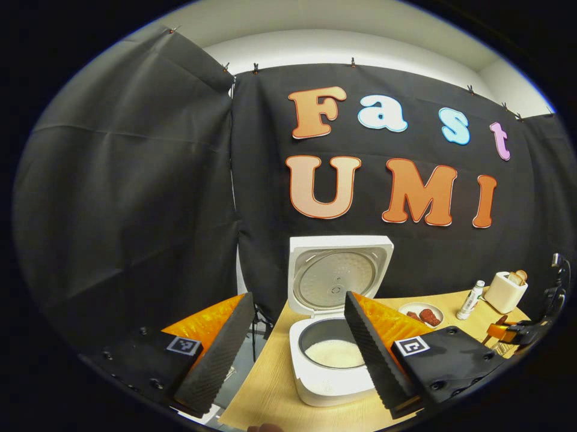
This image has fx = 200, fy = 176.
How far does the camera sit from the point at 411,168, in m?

0.693

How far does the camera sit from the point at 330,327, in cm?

42.8

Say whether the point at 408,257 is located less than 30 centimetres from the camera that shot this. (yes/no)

No.

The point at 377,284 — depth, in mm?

423

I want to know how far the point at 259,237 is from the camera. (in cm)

99.0

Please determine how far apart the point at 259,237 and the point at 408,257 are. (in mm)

755

